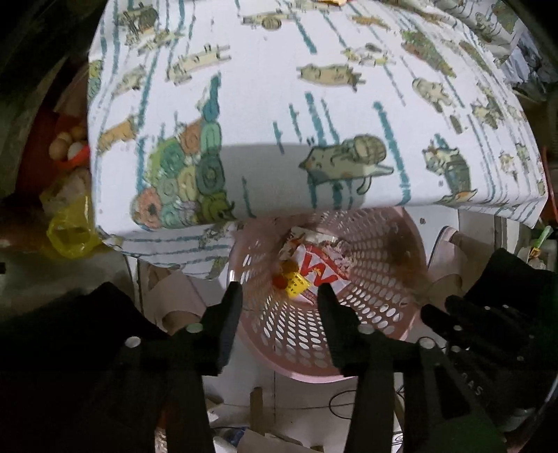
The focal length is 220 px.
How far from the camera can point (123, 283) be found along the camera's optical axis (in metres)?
0.385

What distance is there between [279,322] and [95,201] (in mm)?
296

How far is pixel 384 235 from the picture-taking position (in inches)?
10.95

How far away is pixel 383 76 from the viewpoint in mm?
111

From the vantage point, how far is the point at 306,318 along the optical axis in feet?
1.211

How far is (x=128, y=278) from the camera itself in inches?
15.27

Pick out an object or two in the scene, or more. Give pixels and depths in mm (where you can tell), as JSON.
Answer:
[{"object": "pink perforated basket", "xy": [314, 369], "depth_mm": 228}, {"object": "yellow bag", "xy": [70, 230]}]

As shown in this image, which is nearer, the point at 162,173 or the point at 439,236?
the point at 162,173

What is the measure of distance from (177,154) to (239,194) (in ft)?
0.152

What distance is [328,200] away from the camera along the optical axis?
0.352 ft

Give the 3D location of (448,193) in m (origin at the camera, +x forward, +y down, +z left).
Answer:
(0.107, -0.025, -0.113)

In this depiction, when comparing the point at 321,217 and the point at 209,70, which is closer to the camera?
the point at 209,70

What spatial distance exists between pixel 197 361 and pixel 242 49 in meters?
0.190

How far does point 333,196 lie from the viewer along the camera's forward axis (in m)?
0.107

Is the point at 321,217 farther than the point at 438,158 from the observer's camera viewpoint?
Yes

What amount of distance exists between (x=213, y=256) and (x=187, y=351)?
23.2 cm

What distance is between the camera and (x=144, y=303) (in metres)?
0.398

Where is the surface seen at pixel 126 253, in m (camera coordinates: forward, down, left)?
(0.149, 0.018, 0.128)
